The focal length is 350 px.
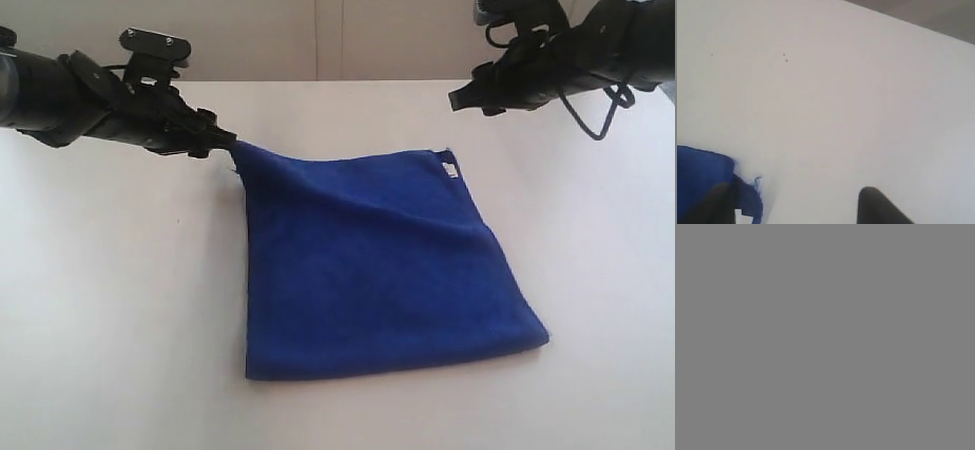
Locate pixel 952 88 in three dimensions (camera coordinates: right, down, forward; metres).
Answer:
(0.112, -0.021, 0.324)

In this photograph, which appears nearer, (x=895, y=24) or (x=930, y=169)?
(x=930, y=169)

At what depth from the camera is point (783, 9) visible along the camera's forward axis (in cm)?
33.1

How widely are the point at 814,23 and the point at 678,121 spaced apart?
0.156 meters

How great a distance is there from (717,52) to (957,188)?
221 mm

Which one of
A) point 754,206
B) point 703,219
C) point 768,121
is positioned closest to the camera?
point 703,219

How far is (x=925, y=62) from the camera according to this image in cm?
33.4

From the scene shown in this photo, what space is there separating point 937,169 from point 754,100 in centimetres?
15.3

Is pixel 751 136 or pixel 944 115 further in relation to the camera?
pixel 944 115

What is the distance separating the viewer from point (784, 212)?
0.776 feet

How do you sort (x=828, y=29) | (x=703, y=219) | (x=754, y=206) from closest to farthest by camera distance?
(x=703, y=219) < (x=754, y=206) < (x=828, y=29)

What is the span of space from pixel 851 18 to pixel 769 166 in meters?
0.173

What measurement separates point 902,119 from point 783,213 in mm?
128

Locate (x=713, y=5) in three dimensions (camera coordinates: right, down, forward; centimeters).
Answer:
(-10.4, -9.8, 31.6)

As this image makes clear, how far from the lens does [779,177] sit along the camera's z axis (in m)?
0.248

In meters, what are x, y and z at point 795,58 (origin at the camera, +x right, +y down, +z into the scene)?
(-0.027, -0.047, 0.305)

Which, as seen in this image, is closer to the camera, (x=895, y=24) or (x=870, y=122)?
(x=870, y=122)

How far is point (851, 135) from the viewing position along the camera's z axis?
27.8cm

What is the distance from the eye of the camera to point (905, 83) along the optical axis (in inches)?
12.45

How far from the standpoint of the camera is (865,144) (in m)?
0.277

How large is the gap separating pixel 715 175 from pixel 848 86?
0.438 feet

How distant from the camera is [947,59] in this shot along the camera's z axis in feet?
1.120

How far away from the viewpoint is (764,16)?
0.321 metres
